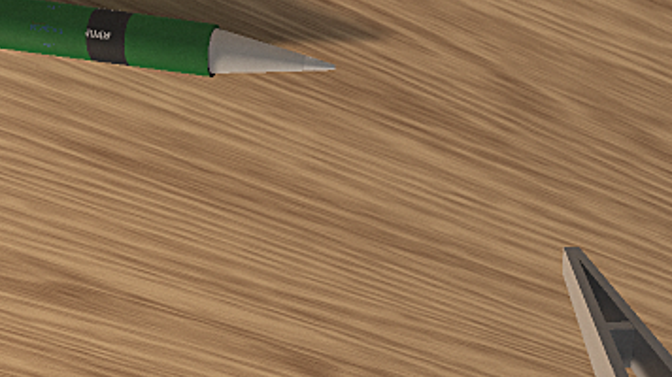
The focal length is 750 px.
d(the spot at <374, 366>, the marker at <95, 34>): 7 inches
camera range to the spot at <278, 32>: 9 inches
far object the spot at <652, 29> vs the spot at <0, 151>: The spot at <0, 151>
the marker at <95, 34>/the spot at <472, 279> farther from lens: The spot at <472, 279>
